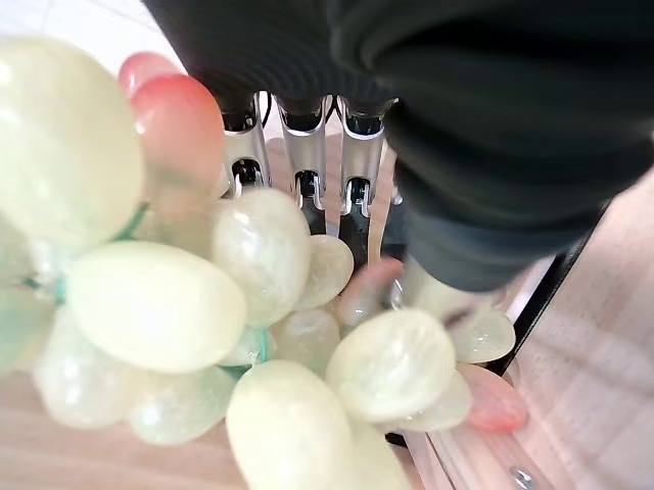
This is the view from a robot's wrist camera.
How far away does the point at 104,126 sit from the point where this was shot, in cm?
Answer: 6.8 centimetres
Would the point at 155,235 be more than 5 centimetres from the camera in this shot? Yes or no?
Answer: yes
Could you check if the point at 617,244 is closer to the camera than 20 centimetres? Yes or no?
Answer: yes
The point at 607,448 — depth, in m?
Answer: 0.094 metres
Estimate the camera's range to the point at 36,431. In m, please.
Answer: 0.114 metres
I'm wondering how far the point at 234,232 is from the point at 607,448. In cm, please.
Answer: 12.2 centimetres
